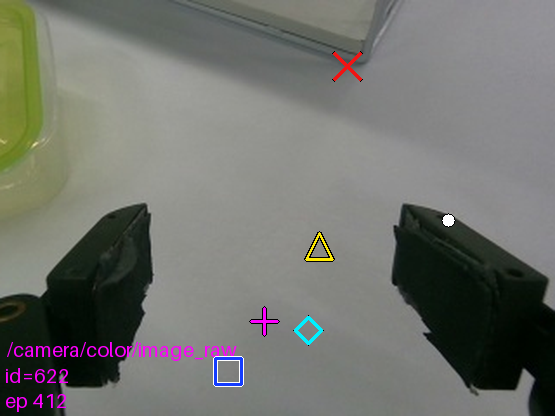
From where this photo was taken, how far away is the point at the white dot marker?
0.09 m
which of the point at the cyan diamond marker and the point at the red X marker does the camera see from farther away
the point at the red X marker
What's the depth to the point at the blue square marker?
0.15 m
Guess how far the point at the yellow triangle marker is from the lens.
0.18 m
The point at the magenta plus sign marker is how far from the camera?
0.16 m
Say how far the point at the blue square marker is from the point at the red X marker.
0.18 m
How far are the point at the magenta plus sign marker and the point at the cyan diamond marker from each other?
0.02 m
